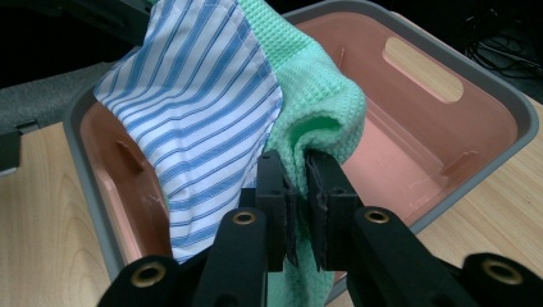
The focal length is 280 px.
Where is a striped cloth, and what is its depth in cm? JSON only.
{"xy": [188, 91], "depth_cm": 13.9}
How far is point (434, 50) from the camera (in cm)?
22.6
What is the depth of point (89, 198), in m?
0.145
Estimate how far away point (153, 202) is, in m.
0.231
